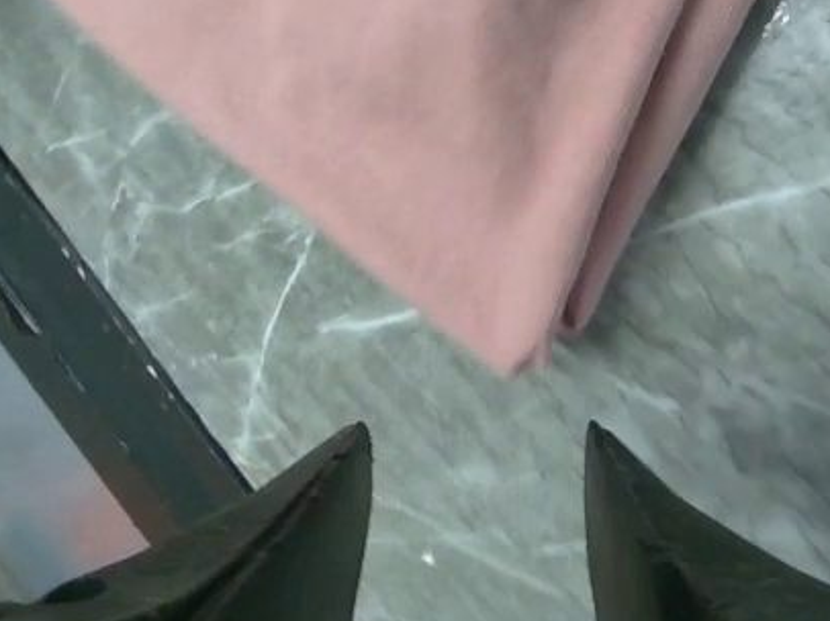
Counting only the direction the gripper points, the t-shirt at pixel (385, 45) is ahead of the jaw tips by 6.9 centimeters.
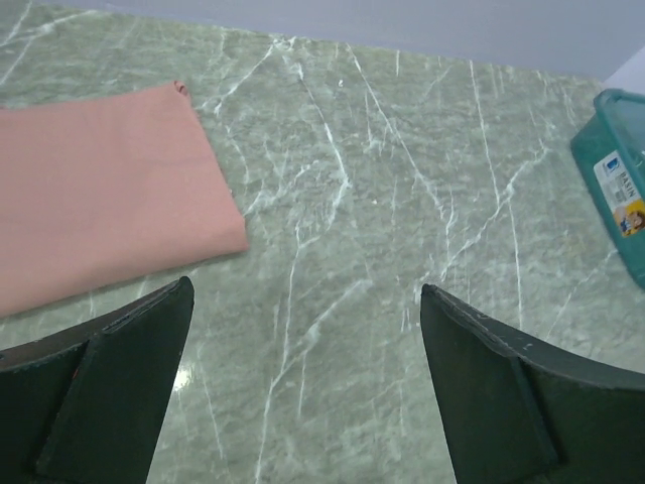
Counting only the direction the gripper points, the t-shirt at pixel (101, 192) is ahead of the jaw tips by 19.2 centimeters.
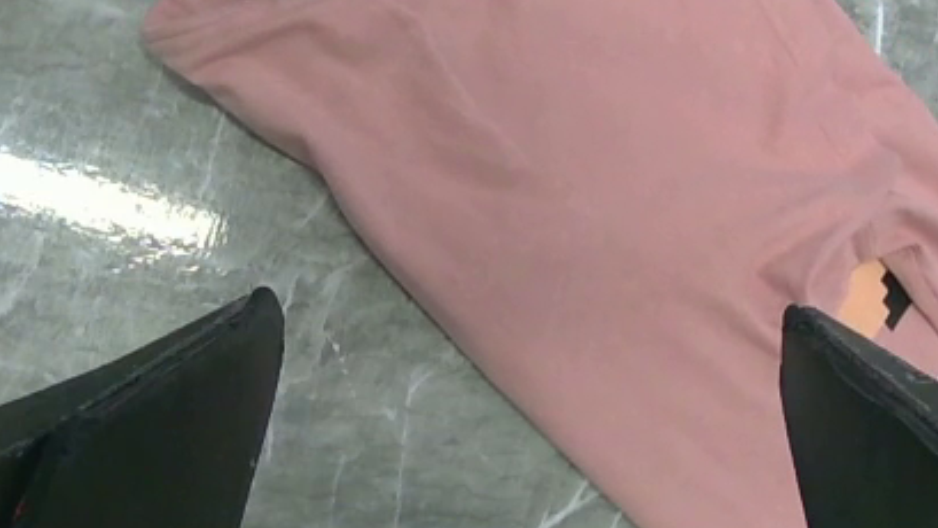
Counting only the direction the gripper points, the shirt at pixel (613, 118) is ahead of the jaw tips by 18.7 centimeters.
